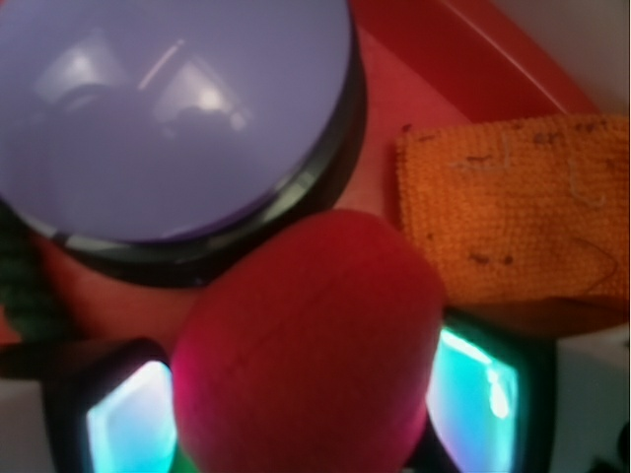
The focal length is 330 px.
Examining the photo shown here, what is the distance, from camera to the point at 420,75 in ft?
0.277

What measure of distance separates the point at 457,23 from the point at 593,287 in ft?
0.225

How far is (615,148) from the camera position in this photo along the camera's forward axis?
0.199 feet

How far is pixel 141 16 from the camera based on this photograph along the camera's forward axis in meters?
0.047

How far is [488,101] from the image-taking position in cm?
7.8

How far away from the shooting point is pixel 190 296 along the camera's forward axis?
0.078m

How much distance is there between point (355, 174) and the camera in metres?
0.082

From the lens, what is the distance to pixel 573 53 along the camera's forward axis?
6.7 centimetres

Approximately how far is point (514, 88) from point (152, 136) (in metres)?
0.079

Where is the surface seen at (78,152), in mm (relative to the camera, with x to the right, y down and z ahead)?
(-33, -13, 47)

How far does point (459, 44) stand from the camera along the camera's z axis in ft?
0.242

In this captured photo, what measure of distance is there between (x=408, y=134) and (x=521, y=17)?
3.8 cm

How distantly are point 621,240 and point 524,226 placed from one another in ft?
0.080

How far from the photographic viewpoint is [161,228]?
4.8 cm

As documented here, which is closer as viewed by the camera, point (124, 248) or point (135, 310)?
point (124, 248)

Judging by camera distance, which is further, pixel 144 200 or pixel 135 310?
pixel 135 310

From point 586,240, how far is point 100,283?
11.2 centimetres

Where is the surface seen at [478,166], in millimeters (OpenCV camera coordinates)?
(38, -16, 68)

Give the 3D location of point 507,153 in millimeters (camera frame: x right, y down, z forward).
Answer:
(44, -19, 67)

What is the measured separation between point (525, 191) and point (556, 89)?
1.10 inches
